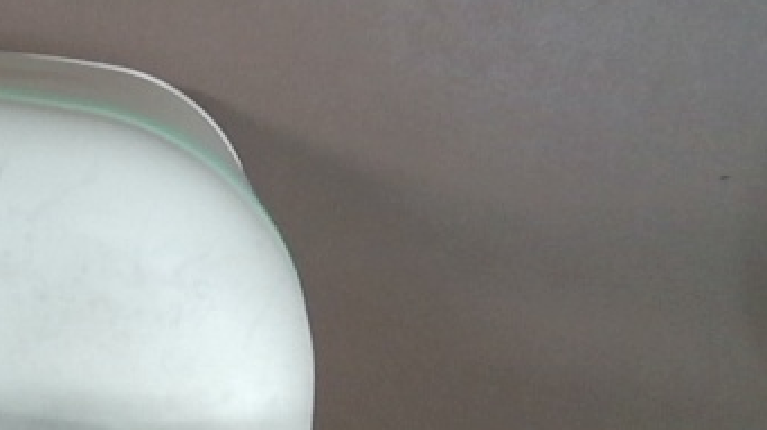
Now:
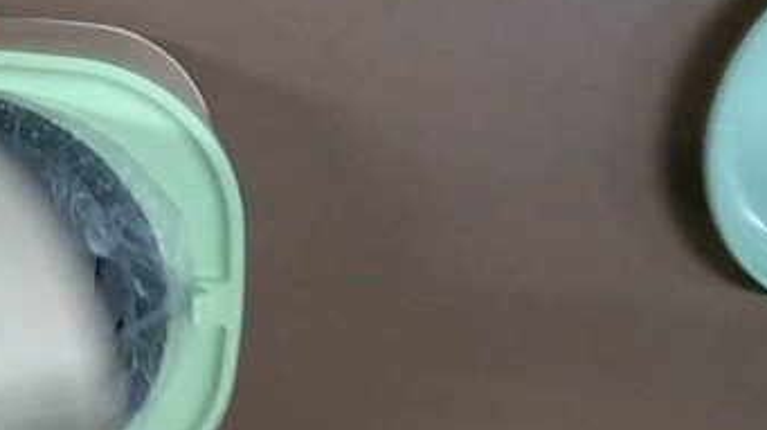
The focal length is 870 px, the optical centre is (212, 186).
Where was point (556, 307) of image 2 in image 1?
out of view
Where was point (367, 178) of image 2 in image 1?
[440, 277]
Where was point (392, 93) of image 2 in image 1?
[477, 172]
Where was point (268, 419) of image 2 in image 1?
out of view
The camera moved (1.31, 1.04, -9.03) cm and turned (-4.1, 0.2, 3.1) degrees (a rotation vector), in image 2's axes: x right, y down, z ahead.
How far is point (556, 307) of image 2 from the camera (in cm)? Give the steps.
Same point in image 1: out of view, so can't triangulate
Depth by eye ≈ 47.0 cm
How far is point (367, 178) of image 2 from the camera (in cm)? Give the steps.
Same point in image 1: (440, 277)
Lens distortion: small
Without the rotation = (440, 277) rotated by (4.1, -0.2, -3.1) degrees = (439, 202)
Parallax in x = 439 - 367 = 72 px
Pixels from centre = 439 - 212 = 227 px
Depth = (focal length · move right - pixels from centre · move ahead) / parallax = (870 · 1.31 - 227 · (-9.03)) / 72 = (1139.7 - (-2049.81)) / 72 = 3189.51 / 72 = 44.3 cm
